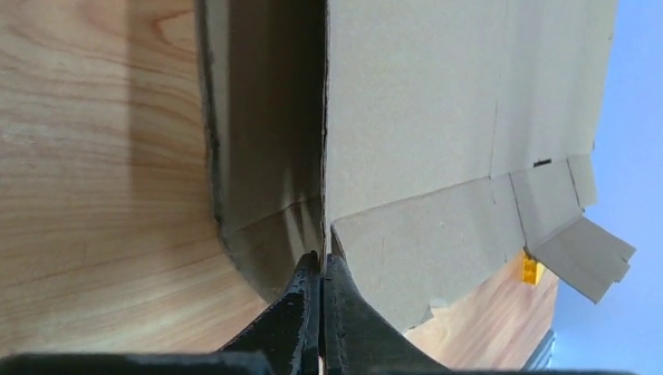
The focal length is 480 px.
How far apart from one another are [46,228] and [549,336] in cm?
76.6

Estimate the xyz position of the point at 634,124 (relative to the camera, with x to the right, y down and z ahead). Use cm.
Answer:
(40.5, -8.4, 64.7)

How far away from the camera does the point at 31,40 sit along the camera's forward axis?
0.113m

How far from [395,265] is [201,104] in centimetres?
11.5

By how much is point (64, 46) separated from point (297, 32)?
80mm

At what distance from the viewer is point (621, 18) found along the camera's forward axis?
25.14 inches

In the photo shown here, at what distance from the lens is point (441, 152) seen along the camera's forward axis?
26.0cm

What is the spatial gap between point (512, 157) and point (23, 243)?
324 mm

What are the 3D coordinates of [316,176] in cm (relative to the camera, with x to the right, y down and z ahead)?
(-0.6, -0.4, 19.2)

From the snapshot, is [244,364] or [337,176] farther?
[337,176]

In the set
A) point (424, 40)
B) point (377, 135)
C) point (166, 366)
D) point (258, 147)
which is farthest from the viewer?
point (424, 40)

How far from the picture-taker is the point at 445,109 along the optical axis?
0.848ft

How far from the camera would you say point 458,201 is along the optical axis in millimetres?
281

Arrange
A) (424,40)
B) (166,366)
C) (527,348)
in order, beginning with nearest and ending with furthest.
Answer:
(166,366) < (424,40) < (527,348)

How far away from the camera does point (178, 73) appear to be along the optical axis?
0.145m

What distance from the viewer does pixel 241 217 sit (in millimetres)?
170

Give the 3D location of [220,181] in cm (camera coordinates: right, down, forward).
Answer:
(-3.7, -0.2, 16.3)

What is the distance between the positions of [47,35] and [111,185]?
0.041m

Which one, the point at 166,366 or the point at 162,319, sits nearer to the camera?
the point at 166,366

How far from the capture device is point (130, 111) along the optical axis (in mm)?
135

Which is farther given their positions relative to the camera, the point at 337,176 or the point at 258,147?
the point at 337,176

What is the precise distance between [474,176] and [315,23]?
0.164 meters

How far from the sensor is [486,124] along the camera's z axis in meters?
0.304
